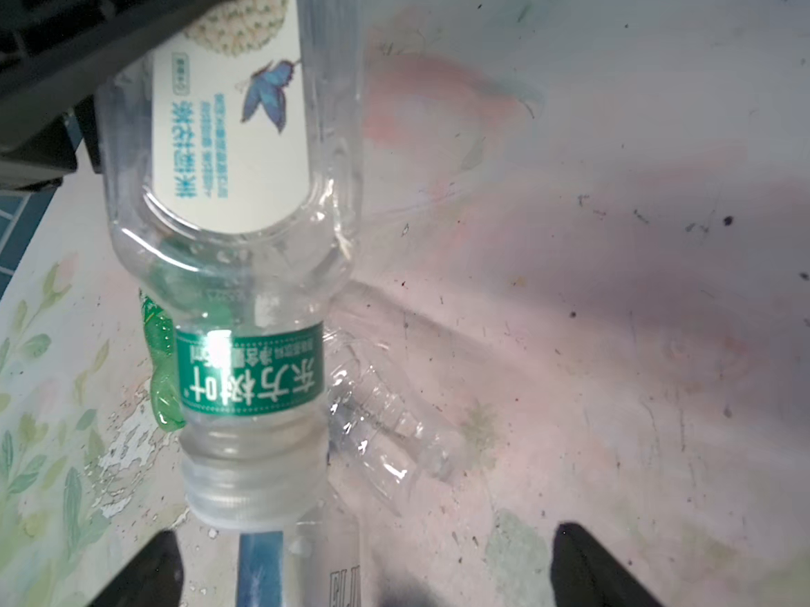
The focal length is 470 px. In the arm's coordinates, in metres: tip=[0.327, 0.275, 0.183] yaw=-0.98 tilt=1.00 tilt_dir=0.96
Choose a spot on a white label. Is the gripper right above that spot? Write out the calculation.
White label: pixel (227, 70)
Spot straight below the gripper: (524, 532)
Gap right in the picture ≈ -0.005 m
Gap up in the picture ≈ 0.085 m
Picture right, in the arm's axes = (cos(yaw), sin(yaw)) = (cos(-0.98), sin(-0.98)) = (0.557, -0.830)
Picture up, in the arm's axes = (-sin(yaw), cos(yaw)) = (0.830, 0.557)
Move = gap right * picture right + gap up * picture up = -0.005 * (0.557, -0.830) + 0.085 * (0.830, 0.557) = (0.068, 0.051) m
Target = tip + move = (0.327, 0.275) + (0.068, 0.051) = (0.395, 0.326) m
Distance to move = sqrt(0.068^2 + 0.051^2) = 0.085 m
Lined up (within 0.02 m)? 0.085 >= 0.02, so no
